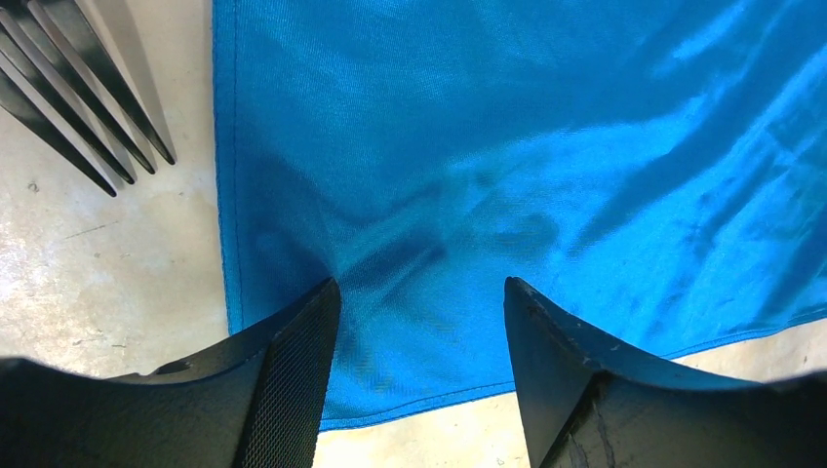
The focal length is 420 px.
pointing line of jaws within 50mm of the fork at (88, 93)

No.

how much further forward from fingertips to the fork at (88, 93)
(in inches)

0.5in.

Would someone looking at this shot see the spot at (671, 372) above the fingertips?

No.

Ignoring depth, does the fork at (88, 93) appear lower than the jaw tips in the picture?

No.

